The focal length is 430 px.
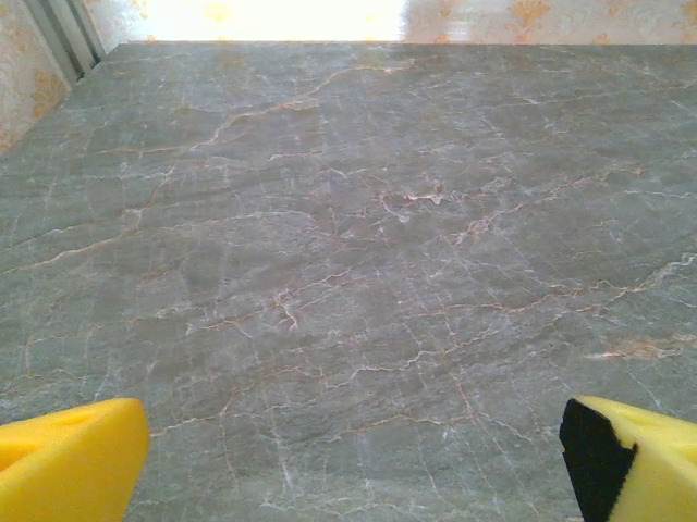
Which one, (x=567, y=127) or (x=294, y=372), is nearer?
(x=294, y=372)

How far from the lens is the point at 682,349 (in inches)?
7.09

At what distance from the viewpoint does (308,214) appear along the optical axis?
244 mm

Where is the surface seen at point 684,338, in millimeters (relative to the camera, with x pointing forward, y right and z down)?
(183, 148, 33)

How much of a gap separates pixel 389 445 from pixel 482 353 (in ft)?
0.18

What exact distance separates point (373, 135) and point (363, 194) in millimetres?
62

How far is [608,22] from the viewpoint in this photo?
14.86 inches

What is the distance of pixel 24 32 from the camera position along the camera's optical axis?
37.7 cm

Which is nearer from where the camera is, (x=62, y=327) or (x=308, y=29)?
(x=62, y=327)

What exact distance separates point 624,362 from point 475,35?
1.090ft

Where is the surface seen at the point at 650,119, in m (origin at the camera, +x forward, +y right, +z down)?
(0.295, 0.214, -0.100)

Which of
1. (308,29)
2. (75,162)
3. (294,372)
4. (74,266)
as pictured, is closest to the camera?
(294,372)

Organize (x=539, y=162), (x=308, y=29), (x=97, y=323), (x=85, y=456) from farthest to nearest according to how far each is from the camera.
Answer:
(x=308, y=29)
(x=539, y=162)
(x=97, y=323)
(x=85, y=456)

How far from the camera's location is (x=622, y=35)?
383mm

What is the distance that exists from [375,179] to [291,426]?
15.5cm

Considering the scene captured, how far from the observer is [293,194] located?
0.26 m

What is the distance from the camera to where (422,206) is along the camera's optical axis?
0.805 feet

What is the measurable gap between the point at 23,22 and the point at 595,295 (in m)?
0.49

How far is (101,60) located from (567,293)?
1.552 ft

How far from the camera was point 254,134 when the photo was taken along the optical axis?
0.30m

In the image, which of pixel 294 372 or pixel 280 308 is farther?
pixel 280 308

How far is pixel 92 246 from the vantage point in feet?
0.77

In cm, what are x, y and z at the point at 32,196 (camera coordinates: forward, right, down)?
(26.7, -19.6, -4.1)
